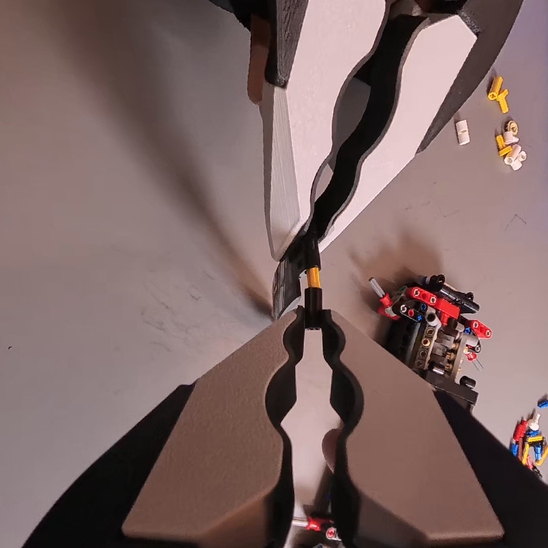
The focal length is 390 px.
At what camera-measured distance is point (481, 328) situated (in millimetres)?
282

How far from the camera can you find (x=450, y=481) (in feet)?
0.205

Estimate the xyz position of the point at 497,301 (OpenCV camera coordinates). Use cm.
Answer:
(20.1, 2.7, 32.8)

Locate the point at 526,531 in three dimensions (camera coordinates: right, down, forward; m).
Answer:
(0.041, 0.042, 0.052)

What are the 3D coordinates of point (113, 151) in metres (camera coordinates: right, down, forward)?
(-0.080, -0.058, 0.228)

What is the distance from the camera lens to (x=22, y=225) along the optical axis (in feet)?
0.685

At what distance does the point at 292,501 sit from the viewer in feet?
0.251

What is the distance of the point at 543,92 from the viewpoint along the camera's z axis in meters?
0.371

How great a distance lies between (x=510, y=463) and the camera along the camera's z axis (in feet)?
0.214

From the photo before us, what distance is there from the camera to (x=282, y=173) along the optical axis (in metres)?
0.149

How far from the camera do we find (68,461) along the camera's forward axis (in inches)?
7.82

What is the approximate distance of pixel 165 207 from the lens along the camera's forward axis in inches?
9.22
